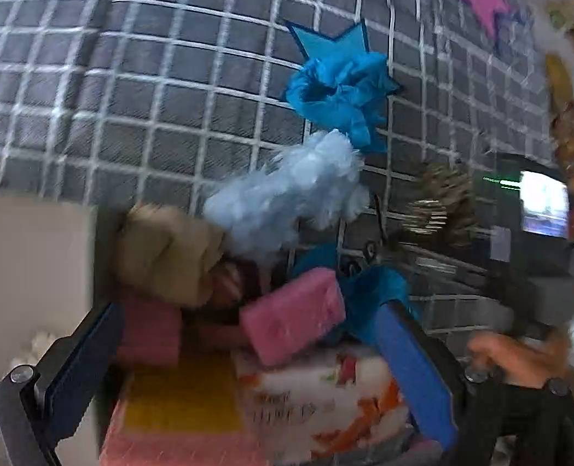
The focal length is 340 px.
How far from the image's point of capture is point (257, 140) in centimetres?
26.3

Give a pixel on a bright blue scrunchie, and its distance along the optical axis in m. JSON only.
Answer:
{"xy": [339, 91], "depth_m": 0.242}

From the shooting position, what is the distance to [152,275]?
0.204 m

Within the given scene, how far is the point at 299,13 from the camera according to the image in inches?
10.44

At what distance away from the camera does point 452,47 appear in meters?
0.315

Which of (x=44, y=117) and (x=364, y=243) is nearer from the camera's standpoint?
(x=44, y=117)

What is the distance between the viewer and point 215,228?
8.55 inches

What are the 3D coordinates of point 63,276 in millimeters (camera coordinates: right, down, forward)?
(-172, 37, 219)

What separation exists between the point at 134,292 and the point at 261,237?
0.325ft

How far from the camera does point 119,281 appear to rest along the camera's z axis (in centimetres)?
20.6

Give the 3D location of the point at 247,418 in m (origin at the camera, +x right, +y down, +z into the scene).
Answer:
(-0.020, 0.105, 0.169)

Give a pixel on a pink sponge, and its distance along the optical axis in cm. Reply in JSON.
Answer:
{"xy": [292, 322], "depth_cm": 22.1}

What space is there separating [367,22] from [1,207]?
37.7cm

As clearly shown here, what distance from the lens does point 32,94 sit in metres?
0.204

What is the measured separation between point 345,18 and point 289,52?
77 mm

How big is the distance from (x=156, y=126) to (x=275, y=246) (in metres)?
0.133

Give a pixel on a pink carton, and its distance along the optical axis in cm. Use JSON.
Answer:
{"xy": [175, 456], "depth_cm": 12.1}

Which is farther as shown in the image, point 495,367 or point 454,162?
point 454,162

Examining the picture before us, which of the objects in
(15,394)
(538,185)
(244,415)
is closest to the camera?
(15,394)

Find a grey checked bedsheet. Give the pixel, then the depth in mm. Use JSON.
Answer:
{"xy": [147, 30], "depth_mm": 229}

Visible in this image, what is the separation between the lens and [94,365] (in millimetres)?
88

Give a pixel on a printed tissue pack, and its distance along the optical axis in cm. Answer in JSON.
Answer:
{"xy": [328, 407], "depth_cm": 22.6}

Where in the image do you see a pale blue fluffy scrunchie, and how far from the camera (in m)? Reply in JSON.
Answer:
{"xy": [295, 188], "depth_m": 0.239}
